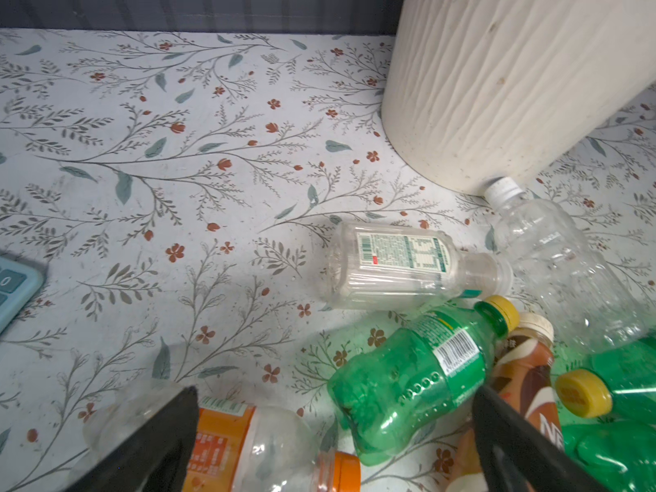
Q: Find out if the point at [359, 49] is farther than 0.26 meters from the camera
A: yes
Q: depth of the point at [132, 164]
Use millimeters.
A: 294 millimeters
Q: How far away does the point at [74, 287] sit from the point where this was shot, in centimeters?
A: 24 centimeters
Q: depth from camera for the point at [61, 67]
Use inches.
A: 13 inches
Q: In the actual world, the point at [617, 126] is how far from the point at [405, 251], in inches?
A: 19 inches
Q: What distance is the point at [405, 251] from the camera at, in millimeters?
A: 211 millimeters
